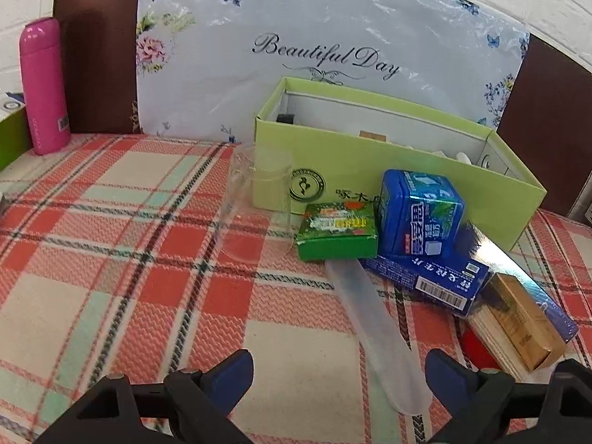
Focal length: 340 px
Measured across, the green pack near (334, 231) comes to 6cm.
The distance between the lens and the lime-green cardboard box near (336, 165) is 27cm.
From where the picture was taken, the green pack near (334, 231) is about 25cm away.
The distance between the lens and the brown box near (529, 330) is 21cm.
